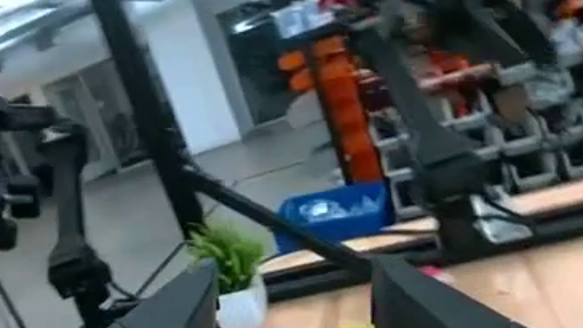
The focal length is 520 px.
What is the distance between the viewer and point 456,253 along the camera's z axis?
72.0 centimetres

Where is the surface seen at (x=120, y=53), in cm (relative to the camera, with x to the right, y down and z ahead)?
(-23.8, -15.2, 70.2)

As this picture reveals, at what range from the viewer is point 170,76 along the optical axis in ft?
19.167

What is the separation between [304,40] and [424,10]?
2.298 meters

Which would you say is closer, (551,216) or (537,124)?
(551,216)

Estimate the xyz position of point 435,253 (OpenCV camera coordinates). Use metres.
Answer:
(0.196, 0.125, 0.733)

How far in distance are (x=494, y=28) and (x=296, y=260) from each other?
0.528 meters

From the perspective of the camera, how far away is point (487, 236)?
2.340ft

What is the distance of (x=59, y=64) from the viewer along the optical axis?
500.5cm

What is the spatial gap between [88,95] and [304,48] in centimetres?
317.8

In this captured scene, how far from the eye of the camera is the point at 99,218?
4.923m

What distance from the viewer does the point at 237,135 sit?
19.592 feet

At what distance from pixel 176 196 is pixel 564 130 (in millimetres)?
1940

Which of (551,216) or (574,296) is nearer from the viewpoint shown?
(574,296)

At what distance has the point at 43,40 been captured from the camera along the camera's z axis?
4.957 meters

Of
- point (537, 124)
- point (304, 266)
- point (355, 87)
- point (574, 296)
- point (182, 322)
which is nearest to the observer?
point (182, 322)

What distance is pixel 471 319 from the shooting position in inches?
3.05

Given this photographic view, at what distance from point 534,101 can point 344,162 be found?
996mm

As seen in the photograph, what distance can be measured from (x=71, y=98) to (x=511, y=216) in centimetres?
509.7

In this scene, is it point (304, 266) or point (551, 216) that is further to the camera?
point (304, 266)

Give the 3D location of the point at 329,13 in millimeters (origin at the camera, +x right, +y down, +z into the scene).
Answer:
(186, -774, 2746)

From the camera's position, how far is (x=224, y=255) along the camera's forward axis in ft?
2.253

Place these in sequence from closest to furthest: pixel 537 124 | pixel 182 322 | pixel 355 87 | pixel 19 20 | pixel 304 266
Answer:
pixel 182 322 < pixel 304 266 < pixel 537 124 < pixel 355 87 < pixel 19 20
